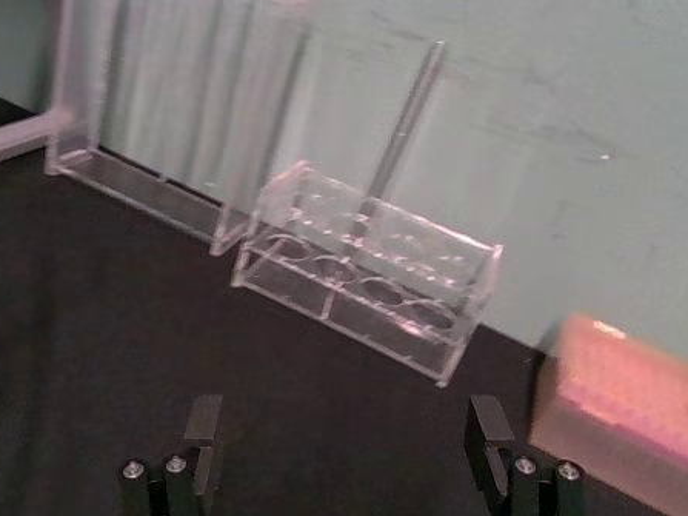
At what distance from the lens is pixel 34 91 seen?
0.520 meters

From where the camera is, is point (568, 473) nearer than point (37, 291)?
Yes

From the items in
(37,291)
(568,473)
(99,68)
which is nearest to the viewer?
(568,473)

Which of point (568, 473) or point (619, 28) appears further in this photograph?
point (619, 28)

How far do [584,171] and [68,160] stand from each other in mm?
377

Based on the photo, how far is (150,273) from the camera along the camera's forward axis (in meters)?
0.390

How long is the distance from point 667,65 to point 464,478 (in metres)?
0.265

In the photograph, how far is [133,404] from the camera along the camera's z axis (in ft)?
0.996

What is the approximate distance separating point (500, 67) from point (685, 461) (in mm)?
251

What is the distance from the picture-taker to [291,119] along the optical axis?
17.72 inches

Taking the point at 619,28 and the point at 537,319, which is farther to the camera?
the point at 537,319

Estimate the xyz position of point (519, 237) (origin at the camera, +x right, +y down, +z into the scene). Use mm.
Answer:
(123, -14, 430)

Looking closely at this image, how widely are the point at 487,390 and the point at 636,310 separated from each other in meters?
0.120

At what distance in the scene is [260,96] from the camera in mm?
440

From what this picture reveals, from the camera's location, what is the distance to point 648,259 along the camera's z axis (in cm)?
40.7

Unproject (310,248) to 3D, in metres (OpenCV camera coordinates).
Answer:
(-0.025, -0.007, 0.451)

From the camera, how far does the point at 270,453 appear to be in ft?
1.013

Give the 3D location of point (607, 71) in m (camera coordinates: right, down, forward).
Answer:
(0.160, -0.114, 0.368)

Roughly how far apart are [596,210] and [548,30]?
12.1 centimetres

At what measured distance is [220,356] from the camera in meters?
0.350

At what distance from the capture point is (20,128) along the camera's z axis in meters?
0.462

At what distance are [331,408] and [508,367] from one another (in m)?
0.148

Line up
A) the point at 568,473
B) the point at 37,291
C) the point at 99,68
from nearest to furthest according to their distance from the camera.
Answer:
the point at 568,473
the point at 37,291
the point at 99,68
